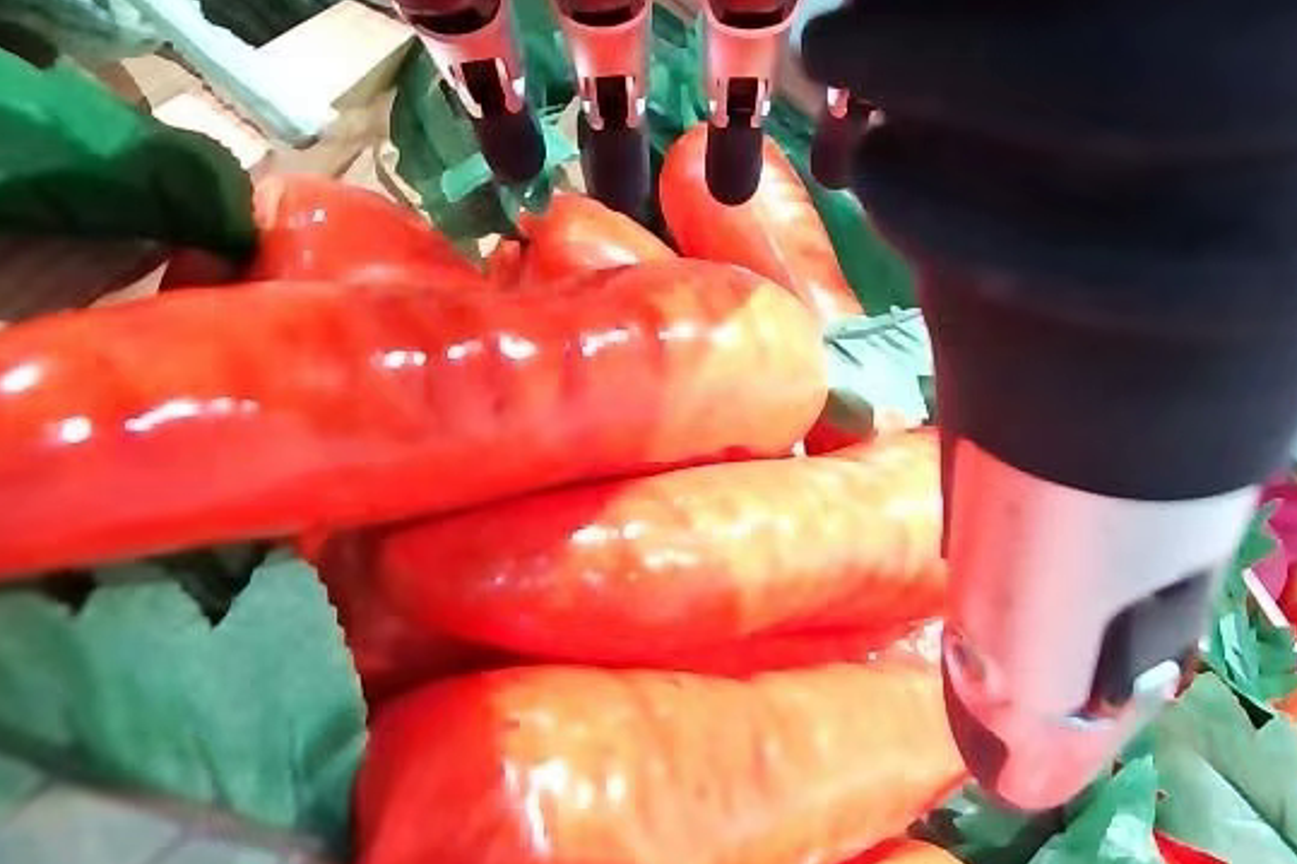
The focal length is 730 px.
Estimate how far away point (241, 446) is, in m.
0.09
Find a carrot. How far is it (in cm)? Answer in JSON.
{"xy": [174, 419], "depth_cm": 8.8}
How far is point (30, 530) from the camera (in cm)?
8.3
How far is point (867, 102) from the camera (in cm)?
6.2
